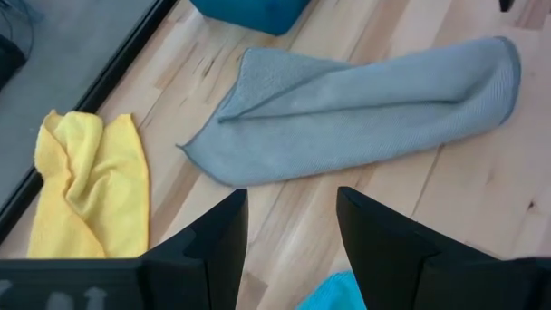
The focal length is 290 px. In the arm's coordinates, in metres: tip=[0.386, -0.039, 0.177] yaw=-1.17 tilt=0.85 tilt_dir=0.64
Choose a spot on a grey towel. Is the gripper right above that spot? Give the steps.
Grey towel: at (314, 115)
Going straight down, the gripper lands at: (328, 257)
Offset right in the picture ~ -0.001 m
Offset up in the picture ~ 0.149 m
Picture right, in the arm's axes = (cos(yaw), sin(yaw)) = (cos(-1.17), sin(-1.17)) = (0.390, -0.921)
Picture up, in the arm's axes = (-sin(yaw), cos(yaw)) = (0.921, 0.390)
Move = offset right * picture right + offset up * picture up = -0.001 * (0.390, -0.921) + 0.149 * (0.921, 0.390) = (0.137, 0.059) m
Target = tip + move = (0.386, -0.039) + (0.137, 0.059) = (0.523, 0.020) m
Length of the move = sqrt(0.137**2 + 0.059**2) = 0.149 m
Lined up (within 0.02 m)? 0.149 >= 0.02, so no
